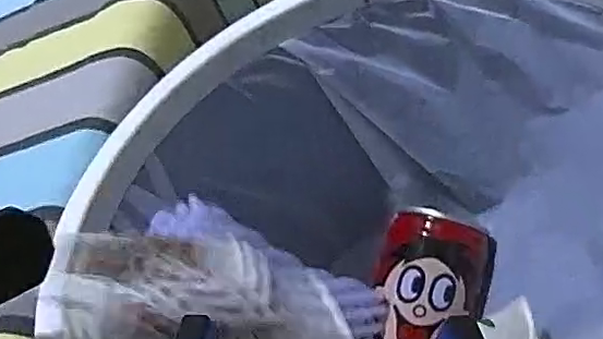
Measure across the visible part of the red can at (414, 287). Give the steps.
Actual size ≈ 5.4 cm
Edge pixels: (373, 279), (486, 301)
Size in pixels = sqrt((486 - 373)^2 + (301 - 279)^2) = 115 px
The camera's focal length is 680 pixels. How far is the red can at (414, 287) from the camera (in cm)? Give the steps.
Depth = focal length * actual size / size in pixels = 680 * 5.4 / 115 = 31.9 cm
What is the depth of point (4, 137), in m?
0.313
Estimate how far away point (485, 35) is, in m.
0.270
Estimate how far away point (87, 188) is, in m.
0.245
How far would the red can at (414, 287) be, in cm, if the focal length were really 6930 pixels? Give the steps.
Depth = focal length * actual size / size in pixels = 6930 * 5.4 / 115 = 325.4 cm
